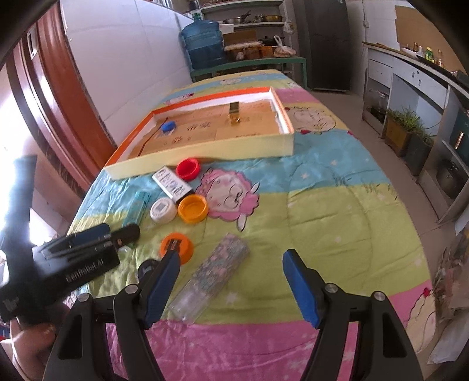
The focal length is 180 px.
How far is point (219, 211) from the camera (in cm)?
18.4
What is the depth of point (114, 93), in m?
0.355
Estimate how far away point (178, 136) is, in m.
0.301
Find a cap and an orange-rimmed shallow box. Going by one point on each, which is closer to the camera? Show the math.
Cap: pixel (193, 209), depth ≈ 18.7 cm
Orange-rimmed shallow box: pixel (205, 132), depth ≈ 28.8 cm
Comparison: 18.7 < 28.8
Answer: cap
